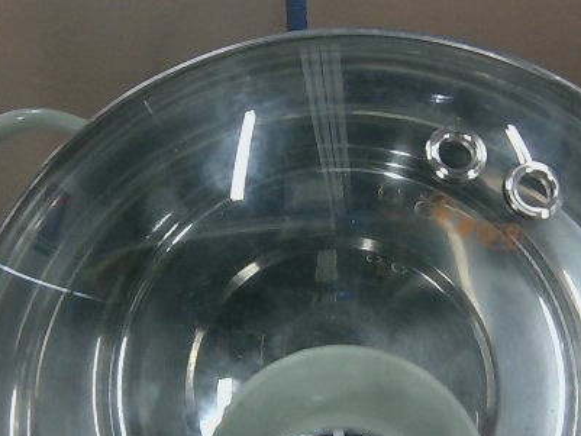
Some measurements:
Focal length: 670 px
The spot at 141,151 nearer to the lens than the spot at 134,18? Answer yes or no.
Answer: Yes.
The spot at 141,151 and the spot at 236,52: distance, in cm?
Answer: My estimate is 4.5 cm.
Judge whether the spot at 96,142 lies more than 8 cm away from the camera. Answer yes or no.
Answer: Yes.
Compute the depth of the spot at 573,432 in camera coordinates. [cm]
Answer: It's roughly 24.5 cm from the lens.
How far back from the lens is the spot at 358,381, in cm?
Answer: Around 16.0 cm.
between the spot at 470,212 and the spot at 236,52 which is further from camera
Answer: Farther: the spot at 470,212
